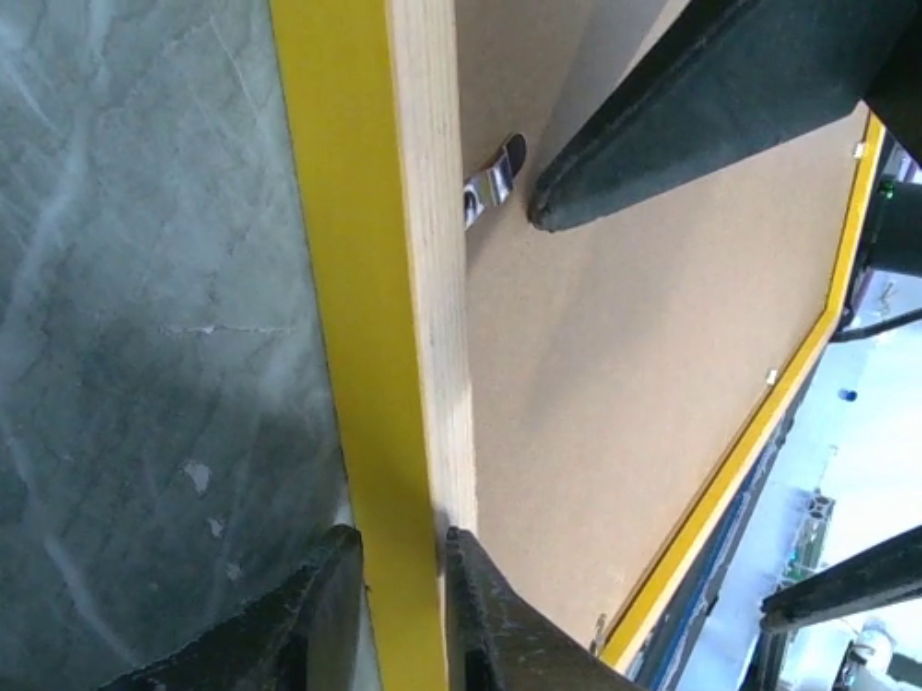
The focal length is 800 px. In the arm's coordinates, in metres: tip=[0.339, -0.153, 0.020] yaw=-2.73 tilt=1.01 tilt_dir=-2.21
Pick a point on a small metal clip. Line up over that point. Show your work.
Small metal clip: at (485, 188)
Going straight down, the gripper lands at: (400, 540)
Gap right in the picture ≈ 0.028 m
Gap up in the picture ≈ 0.060 m
Picture right, in the arm's axes = (cos(yaw), sin(yaw)) = (cos(-2.73), sin(-2.73)) = (-0.916, -0.400)
Picture up, in the arm's axes = (-sin(yaw), cos(yaw)) = (0.400, -0.916)
Move = gap right * picture right + gap up * picture up = 0.028 * (-0.916, -0.400) + 0.060 * (0.400, -0.916) = (-0.002, -0.066) m
New position = tip + move = (0.339, -0.153) + (-0.002, -0.066) = (0.337, -0.219) m
Distance to move = sqrt((-0.002)^2 + (-0.066)^2) = 0.066 m
Lined up to begin with (within 0.02 m)? 0.066 >= 0.02, so no
